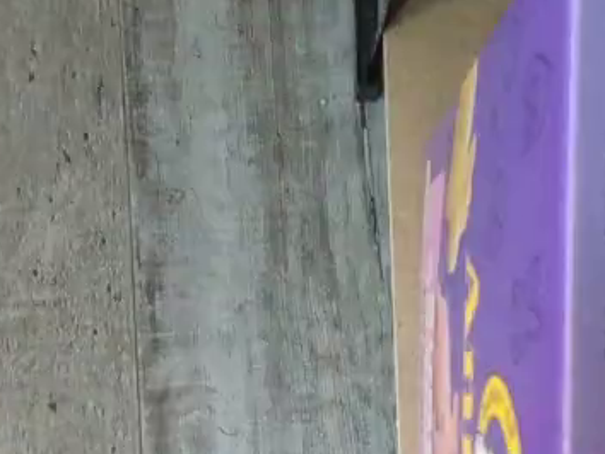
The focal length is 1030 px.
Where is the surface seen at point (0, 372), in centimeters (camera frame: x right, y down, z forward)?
(-10.9, 5.3, 37.4)

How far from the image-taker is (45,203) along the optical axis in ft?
1.24

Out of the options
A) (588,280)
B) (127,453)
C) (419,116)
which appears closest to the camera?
(588,280)

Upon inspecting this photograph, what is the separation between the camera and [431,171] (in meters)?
0.27

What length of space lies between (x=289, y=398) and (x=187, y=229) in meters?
0.07

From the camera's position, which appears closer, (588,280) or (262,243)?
(588,280)

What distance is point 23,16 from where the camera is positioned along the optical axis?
15.11 inches

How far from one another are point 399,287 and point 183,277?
0.10m

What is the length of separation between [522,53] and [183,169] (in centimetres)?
26.1

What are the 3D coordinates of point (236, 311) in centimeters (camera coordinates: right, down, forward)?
(-2.4, 3.1, 37.7)

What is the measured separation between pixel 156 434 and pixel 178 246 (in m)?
0.07

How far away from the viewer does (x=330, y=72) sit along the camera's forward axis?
38.4cm

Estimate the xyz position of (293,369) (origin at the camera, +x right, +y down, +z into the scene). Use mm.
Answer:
(-3, 52, 376)

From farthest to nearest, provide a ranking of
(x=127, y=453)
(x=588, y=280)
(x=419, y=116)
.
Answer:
(x=127, y=453) → (x=419, y=116) → (x=588, y=280)

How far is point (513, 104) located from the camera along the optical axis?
13.5 centimetres

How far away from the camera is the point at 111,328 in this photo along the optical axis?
14.79 inches

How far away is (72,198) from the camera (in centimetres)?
37.9

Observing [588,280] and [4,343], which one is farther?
[4,343]

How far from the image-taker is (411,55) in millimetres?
308

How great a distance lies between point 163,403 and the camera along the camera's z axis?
37.4cm

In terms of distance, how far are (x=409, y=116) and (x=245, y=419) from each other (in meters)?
0.13

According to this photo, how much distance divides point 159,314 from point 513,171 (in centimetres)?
25.8

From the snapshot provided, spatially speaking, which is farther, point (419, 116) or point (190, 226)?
point (190, 226)
